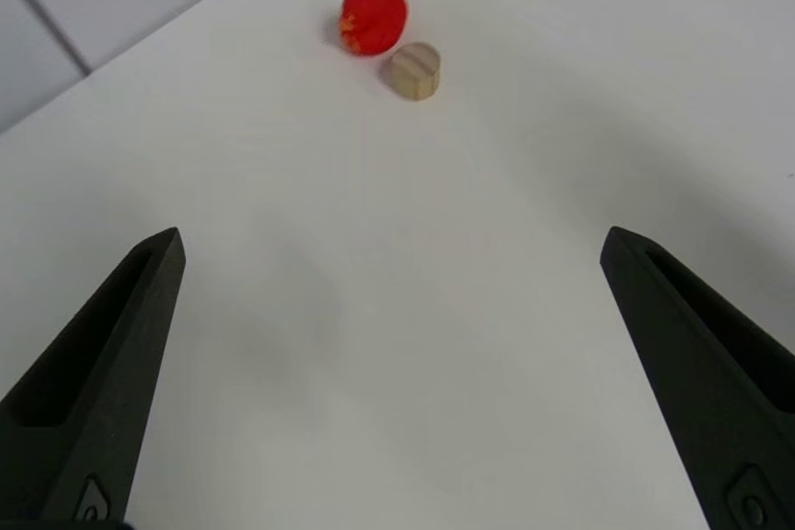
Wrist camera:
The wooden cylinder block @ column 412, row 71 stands 22 millimeters high.
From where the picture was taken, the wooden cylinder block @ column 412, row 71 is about 373 millimeters away.
